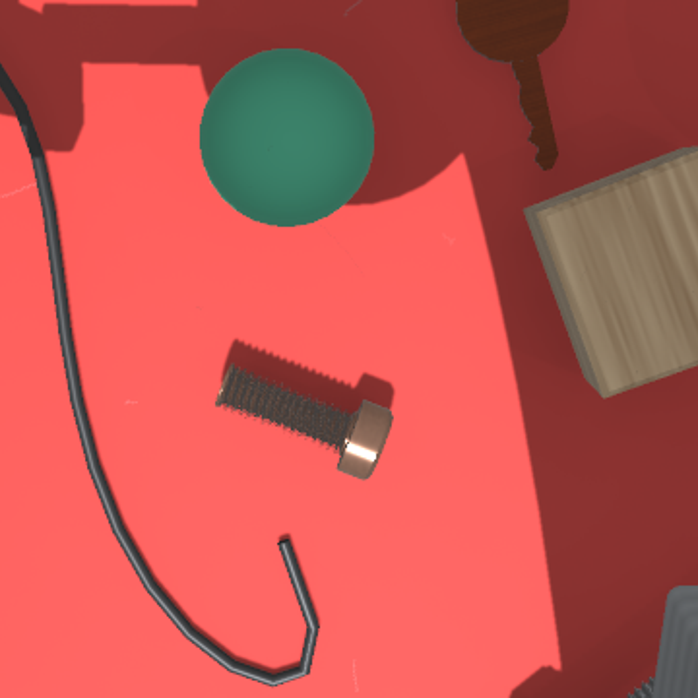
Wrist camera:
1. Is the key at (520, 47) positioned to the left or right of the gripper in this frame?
right
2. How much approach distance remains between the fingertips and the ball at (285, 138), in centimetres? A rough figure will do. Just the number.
13
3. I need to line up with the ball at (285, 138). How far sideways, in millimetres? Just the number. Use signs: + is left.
-13
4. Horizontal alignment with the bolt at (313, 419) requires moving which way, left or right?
right
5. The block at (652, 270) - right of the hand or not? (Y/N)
Y.
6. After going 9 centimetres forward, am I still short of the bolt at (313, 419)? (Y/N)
Y.
